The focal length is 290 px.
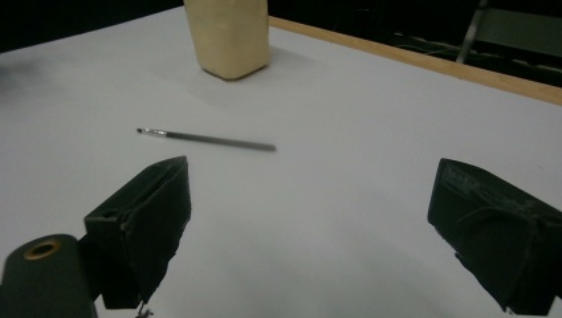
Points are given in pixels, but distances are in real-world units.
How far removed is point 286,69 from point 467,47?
1475mm

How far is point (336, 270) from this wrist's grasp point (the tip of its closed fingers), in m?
0.103

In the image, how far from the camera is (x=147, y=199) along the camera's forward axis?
2.69 inches

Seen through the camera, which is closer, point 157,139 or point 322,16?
point 157,139

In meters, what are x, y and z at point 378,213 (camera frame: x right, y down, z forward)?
(0.074, 0.042, 0.217)

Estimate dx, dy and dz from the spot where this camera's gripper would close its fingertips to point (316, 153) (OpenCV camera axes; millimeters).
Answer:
(25, -12, 158)

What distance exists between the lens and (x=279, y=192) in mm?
237

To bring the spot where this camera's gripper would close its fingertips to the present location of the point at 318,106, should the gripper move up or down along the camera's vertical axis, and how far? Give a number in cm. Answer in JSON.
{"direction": "up", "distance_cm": 6.6}

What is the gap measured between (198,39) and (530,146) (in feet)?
1.241

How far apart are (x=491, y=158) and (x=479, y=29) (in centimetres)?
155.7

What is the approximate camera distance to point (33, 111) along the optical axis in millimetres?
340

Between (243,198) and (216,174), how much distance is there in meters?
0.038

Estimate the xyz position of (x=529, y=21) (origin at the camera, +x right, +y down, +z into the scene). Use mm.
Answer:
(1122, -617, 1292)

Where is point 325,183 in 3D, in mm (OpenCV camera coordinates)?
(38, 21, 242)

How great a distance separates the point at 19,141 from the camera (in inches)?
11.78

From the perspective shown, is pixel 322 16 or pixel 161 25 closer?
pixel 161 25

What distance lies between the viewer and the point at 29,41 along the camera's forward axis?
542 millimetres

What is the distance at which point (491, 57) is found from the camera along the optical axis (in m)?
1.645

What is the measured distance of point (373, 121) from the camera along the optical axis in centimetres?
30.5

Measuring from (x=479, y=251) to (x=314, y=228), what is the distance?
14.2cm

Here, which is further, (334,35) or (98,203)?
(334,35)

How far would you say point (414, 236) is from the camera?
0.202 m

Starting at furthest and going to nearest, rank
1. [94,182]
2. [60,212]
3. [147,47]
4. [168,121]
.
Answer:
[147,47] > [168,121] > [94,182] > [60,212]

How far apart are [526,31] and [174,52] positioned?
1607mm

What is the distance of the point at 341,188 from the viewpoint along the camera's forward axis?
0.778 ft

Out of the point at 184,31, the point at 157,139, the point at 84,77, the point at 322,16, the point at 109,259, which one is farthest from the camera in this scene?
the point at 322,16

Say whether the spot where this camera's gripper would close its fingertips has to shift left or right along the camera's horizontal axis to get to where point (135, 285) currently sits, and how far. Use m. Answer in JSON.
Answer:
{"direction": "left", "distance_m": 0.041}
